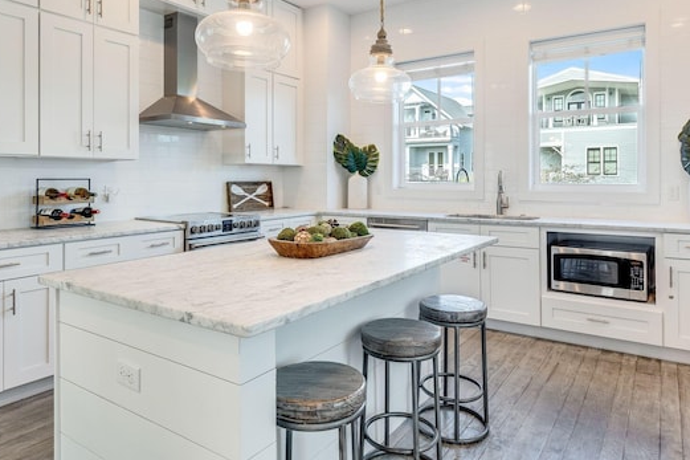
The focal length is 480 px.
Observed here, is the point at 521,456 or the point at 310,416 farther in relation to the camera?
the point at 521,456

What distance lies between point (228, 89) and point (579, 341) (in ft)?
12.6

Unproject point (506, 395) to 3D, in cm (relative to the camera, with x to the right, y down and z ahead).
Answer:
(95, 97, 290)

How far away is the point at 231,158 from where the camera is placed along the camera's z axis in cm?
477

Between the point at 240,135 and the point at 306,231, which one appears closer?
the point at 306,231

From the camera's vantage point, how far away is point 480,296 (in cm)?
418

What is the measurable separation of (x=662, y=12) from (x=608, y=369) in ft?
9.16

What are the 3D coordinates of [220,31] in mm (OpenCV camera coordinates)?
(-503, -802, 1923)

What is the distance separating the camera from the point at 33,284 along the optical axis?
280 cm

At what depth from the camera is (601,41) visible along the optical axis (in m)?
4.13

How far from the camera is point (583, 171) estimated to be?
14.2 ft

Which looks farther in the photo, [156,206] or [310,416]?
[156,206]

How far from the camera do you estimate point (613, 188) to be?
13.4 feet

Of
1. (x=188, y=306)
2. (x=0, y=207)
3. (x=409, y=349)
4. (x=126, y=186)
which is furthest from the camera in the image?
(x=126, y=186)

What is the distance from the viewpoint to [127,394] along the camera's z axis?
1.55 meters

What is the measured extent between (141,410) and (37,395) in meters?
1.91

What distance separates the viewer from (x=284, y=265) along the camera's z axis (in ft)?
6.46

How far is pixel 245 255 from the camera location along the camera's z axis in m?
2.24

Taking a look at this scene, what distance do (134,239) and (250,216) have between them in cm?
116

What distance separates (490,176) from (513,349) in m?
1.70

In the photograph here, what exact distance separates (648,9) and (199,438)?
444 cm

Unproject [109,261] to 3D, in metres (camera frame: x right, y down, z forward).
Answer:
(-1.54, 0.21, 3.16)

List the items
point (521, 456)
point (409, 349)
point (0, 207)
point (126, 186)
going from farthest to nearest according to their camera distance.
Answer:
point (126, 186) → point (0, 207) → point (521, 456) → point (409, 349)
